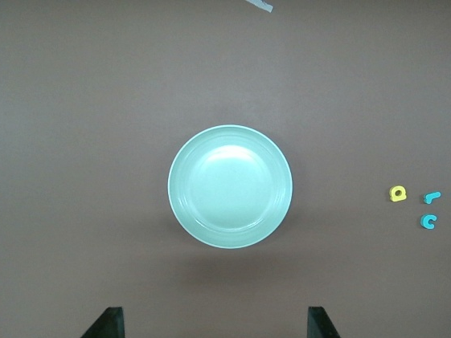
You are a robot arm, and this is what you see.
Query: What's the left/right, up/down, in/out move that gets the jaws onto the green plate at (231, 184) (cm)? A rough figure will do.
Result: right by 0 cm, up by 5 cm, forward by 36 cm
